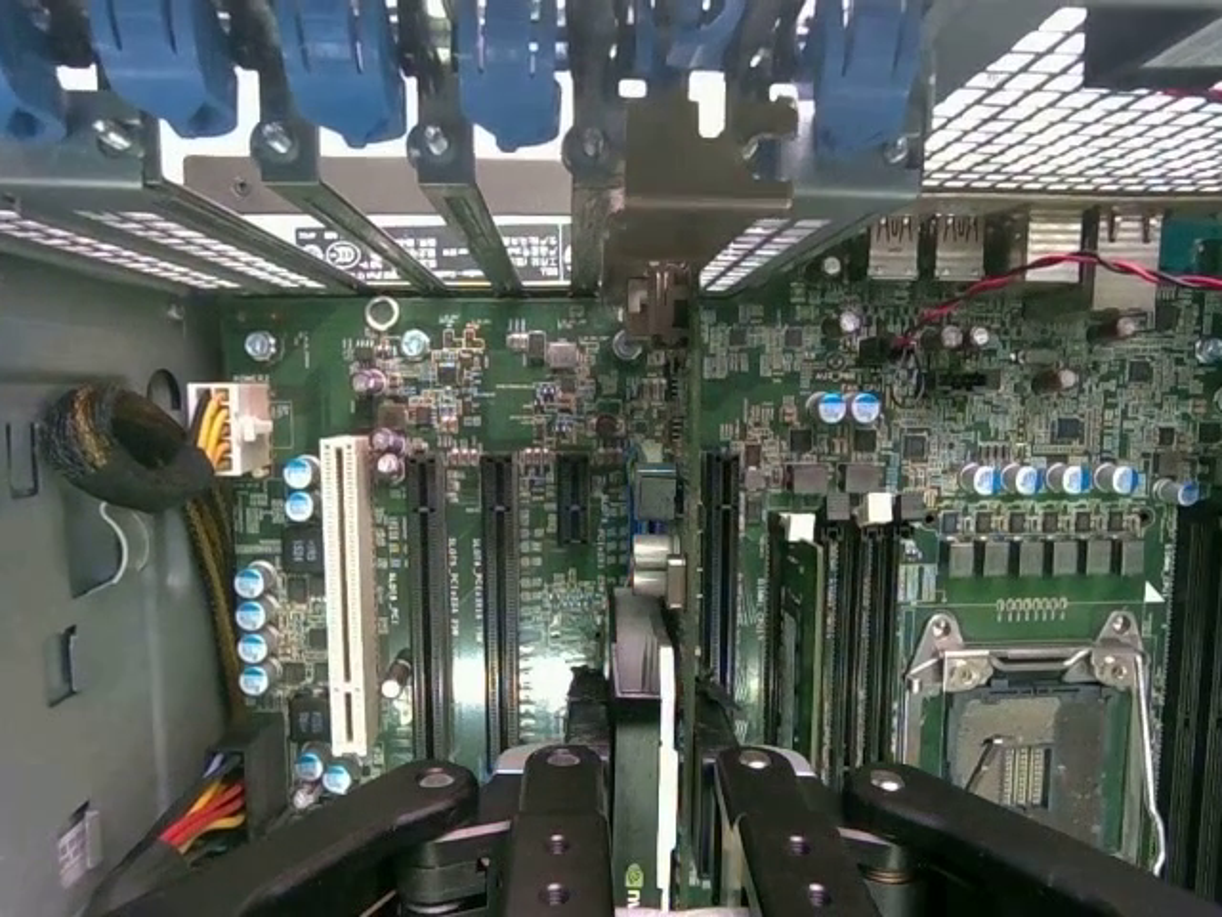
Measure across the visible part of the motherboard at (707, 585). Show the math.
Real size ≈ 26.8 cm
Endpoints: (252, 607), (1175, 563)
Size in pixels = sqrt((1175 - 252)^2 + (607 - 563)^2) = 924 px
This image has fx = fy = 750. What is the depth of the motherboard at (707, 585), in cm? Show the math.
Depth = focal length * real size / size in pixels = 750 * 26.8 / 924 = 21.8 cm
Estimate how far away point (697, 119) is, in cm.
9.8
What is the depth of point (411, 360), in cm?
20.6
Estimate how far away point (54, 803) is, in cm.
14.8
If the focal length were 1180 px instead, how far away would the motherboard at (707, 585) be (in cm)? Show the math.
Depth = focal length * real size / size in pixels = 1180 * 26.8 / 924 = 34.2 cm
